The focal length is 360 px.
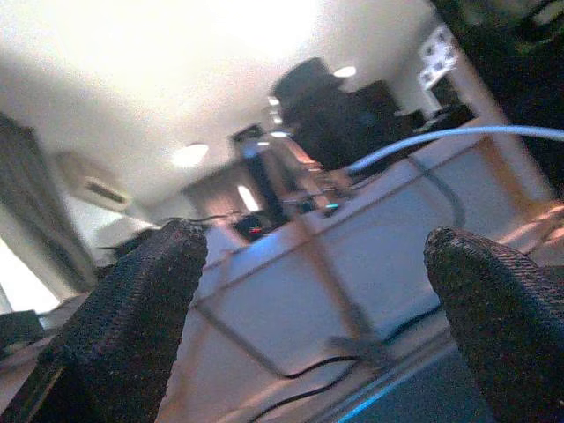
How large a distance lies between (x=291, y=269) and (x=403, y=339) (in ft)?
0.615

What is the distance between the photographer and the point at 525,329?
6.3 centimetres

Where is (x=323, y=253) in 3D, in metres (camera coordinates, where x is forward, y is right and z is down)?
(0.521, 0.058, 0.061)

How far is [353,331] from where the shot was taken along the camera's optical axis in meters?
0.492

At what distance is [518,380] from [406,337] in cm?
48.3

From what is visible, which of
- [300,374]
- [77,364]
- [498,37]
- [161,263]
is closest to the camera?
[77,364]

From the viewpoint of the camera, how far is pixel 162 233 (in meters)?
0.089

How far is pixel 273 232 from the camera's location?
510mm

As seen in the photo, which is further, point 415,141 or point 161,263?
point 415,141

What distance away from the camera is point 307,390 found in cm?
49.4

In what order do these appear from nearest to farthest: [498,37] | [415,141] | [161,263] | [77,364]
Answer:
[77,364]
[161,263]
[415,141]
[498,37]

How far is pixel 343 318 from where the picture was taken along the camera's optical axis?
508 mm

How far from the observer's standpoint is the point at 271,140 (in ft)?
1.149

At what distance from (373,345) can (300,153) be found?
0.883 ft

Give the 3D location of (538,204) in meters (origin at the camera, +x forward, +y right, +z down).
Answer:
(0.557, 0.399, -0.011)

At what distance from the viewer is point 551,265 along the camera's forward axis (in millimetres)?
477

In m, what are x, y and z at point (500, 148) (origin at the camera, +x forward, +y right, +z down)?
(0.498, 0.304, -0.089)

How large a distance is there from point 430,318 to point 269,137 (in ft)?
1.189

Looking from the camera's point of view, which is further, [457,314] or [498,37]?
[498,37]

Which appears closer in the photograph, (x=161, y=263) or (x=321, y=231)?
(x=161, y=263)

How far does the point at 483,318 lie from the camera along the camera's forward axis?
7.5cm

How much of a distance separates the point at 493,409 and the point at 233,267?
44.4cm

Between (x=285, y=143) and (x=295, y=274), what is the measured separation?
232 mm
